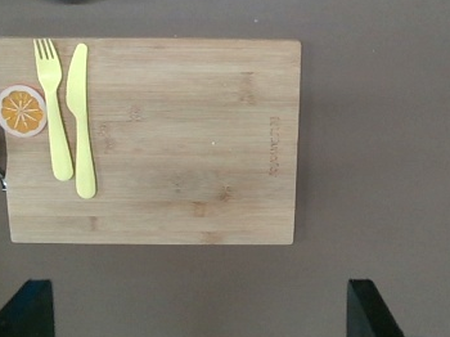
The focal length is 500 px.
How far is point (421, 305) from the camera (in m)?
0.61
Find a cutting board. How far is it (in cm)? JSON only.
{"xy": [193, 116], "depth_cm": 54.8}
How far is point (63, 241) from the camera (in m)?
0.57
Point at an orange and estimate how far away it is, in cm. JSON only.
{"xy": [18, 106], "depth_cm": 53.8}
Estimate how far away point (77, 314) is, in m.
0.61
